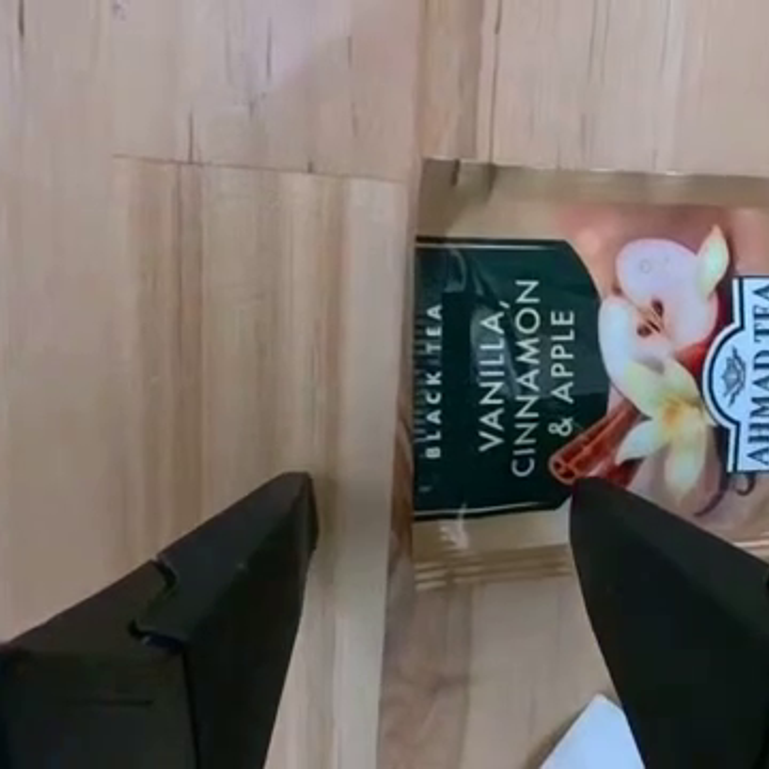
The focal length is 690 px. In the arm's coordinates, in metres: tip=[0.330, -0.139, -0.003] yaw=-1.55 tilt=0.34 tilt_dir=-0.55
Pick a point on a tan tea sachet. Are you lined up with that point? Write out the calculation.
Tan tea sachet: pixel (620, 366)
Where the gripper would land: (454, 512)
Error right in the image ≈ 0.024 m
Error up in the image ≈ 0.023 m
Image right, in the arm's axes = (cos(yaw), sin(yaw)) = (cos(-1.55), sin(-1.55)) = (0.021, -1.000)
Image up, in the arm's axes = (-sin(yaw), cos(yaw)) = (1.000, 0.021)
Move = error right * image right + error up * image up = 0.024 * (0.021, -1.000) + 0.023 * (1.000, 0.021) = (0.024, -0.024) m
Goal = tip + move = (0.330, -0.139) + (0.024, -0.024) = (0.354, -0.163) m
Length of the move = sqrt(0.024^2 + (-0.024)^2) = 0.034 m
Lined up (within 0.02 m)? 0.034 >= 0.02, so no
